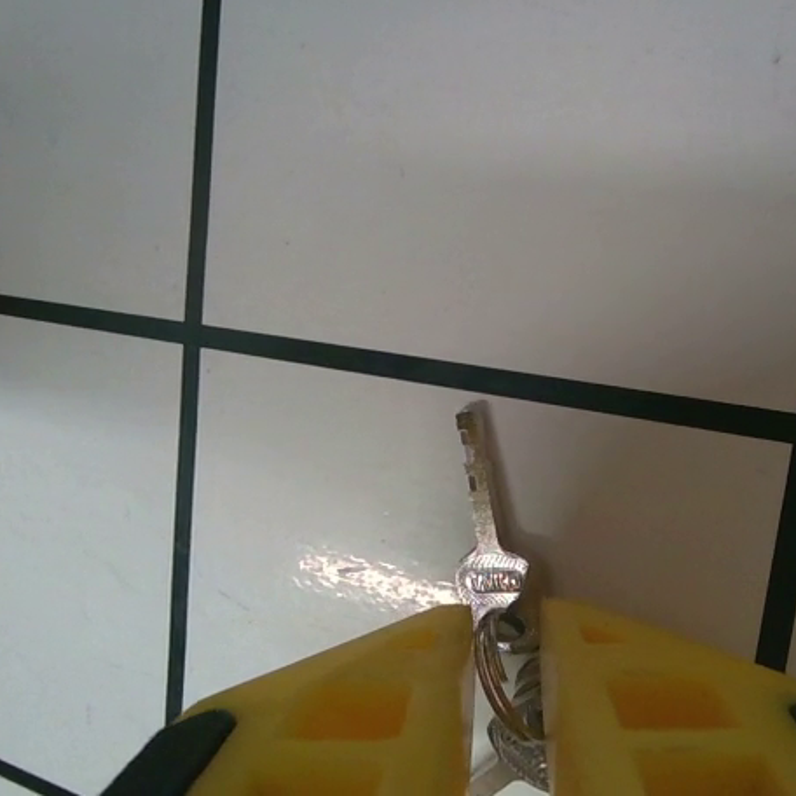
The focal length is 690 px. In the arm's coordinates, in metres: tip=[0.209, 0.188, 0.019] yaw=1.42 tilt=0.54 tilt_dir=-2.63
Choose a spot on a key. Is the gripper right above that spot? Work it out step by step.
Key: at (493, 573)
Spot straight below the gripper: (526, 614)
Offset right in the image ≈ -0.006 m
Offset up in the image ≈ 0.005 m
Image right, in the arm's axes = (cos(yaw), sin(yaw)) = (cos(1.42), sin(1.42)) = (0.150, 0.989)
Image up, in the arm's axes = (-sin(yaw), cos(yaw)) = (-0.989, 0.150)
Move = offset right × image right + offset up × image up = -0.006 × (0.150, 0.989) + 0.005 × (-0.989, 0.150) = (-0.006, -0.005) m
Target = tip + move = (0.209, 0.188) + (-0.006, -0.005) = (0.203, 0.183) m
Length of the move = √((-0.006)² + (-0.005)²) = 0.008 m
Lined up (within 0.02 m)? 0.008 < 0.02, so yes
